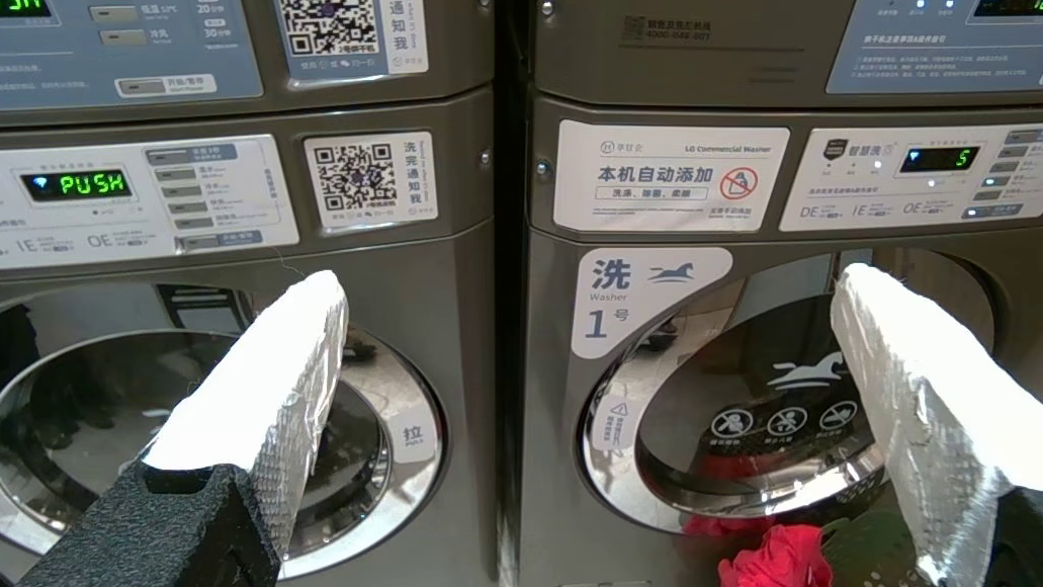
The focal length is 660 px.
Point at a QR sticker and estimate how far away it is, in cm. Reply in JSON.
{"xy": [370, 168], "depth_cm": 54.1}
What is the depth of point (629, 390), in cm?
75.7
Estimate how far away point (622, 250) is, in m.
0.615
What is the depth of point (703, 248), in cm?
61.8
